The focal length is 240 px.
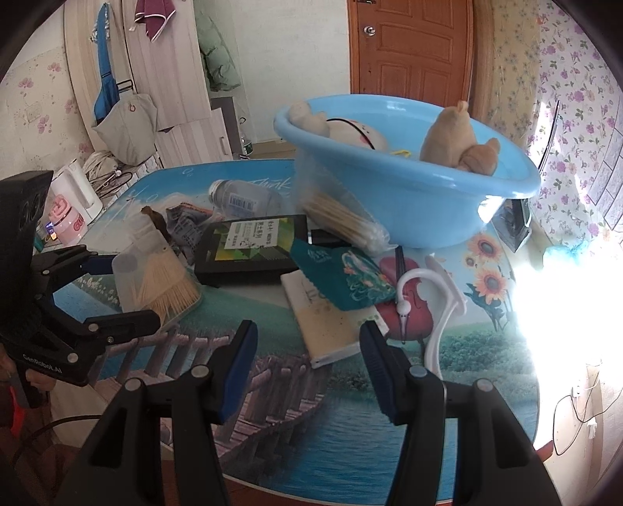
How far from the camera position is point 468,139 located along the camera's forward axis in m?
0.101

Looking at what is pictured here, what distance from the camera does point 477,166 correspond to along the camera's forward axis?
101mm

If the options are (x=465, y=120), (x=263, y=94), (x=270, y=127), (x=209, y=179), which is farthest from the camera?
(x=270, y=127)

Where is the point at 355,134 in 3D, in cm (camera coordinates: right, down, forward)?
(4.0, -10.8, 17.8)

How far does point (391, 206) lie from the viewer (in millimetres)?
146

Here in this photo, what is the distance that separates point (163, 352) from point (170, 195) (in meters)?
0.239

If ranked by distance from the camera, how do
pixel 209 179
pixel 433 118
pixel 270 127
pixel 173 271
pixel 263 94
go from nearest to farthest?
pixel 173 271 → pixel 433 118 → pixel 209 179 → pixel 263 94 → pixel 270 127

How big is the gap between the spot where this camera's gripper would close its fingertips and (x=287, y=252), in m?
0.060

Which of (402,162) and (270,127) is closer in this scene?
(402,162)

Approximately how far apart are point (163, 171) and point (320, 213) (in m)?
0.369

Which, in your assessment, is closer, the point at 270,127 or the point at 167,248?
the point at 167,248

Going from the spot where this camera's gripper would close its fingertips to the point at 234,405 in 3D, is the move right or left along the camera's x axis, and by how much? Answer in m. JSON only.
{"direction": "left", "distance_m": 0.028}

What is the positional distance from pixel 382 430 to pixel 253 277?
0.131 m

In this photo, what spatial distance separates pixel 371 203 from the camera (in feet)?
0.492

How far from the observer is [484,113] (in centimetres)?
105.1

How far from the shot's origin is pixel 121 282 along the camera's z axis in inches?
6.27

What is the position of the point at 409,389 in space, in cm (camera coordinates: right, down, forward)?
(3.4, 4.3, 6.8)

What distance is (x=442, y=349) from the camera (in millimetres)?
133

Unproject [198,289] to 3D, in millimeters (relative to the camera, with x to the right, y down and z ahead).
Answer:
(-86, 21, 172)

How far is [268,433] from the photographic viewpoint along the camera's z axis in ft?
0.354

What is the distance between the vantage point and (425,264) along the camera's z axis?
182 millimetres

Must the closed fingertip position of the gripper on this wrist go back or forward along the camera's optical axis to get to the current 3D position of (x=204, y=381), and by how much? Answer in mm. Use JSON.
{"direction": "back", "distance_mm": 61}

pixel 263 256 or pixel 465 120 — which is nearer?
pixel 465 120

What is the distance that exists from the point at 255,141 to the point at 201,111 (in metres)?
0.844

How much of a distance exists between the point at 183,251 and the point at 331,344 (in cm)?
15.2

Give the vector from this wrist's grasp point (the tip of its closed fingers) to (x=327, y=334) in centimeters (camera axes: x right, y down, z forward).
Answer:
(1.0, 0.3, 0.0)

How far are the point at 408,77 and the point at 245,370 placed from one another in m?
1.749
